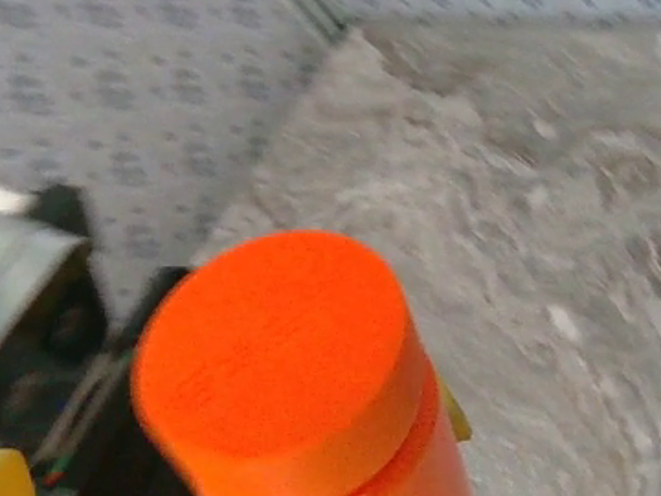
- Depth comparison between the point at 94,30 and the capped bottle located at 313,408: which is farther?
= point at 94,30
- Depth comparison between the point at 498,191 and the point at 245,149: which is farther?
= point at 245,149
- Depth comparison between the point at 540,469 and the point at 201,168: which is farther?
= point at 201,168
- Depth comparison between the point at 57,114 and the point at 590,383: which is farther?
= point at 57,114
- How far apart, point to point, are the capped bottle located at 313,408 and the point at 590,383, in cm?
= 38.5
